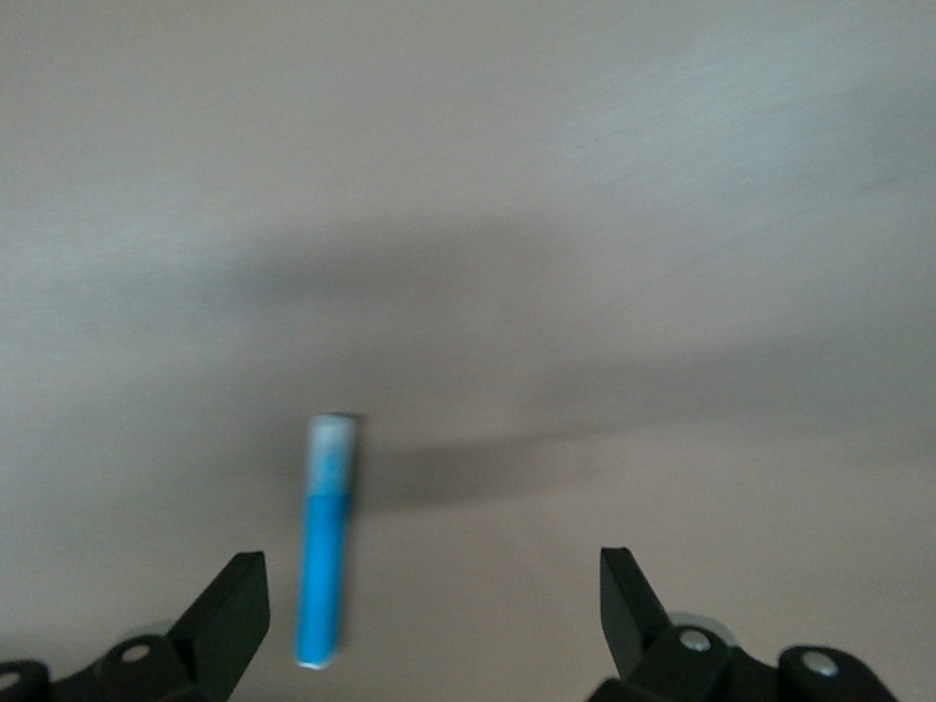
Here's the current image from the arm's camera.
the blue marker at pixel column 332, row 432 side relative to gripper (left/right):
left
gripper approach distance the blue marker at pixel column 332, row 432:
95 millimetres
